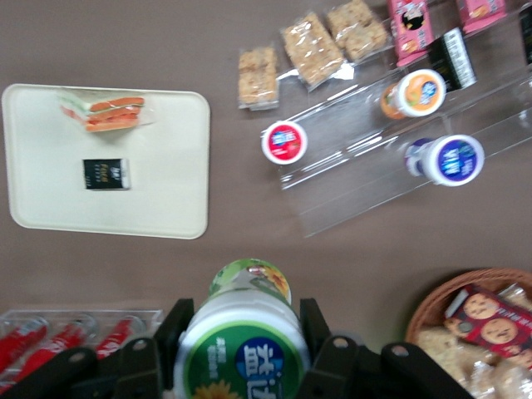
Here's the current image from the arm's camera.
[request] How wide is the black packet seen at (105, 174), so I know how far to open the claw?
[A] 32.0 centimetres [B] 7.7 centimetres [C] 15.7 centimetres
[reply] B
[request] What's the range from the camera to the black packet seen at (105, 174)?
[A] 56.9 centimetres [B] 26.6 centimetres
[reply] A
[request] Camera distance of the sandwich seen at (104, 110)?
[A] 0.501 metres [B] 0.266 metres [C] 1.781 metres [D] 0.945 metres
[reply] A
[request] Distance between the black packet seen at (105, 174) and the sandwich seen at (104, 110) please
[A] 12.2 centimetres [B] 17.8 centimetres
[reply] A
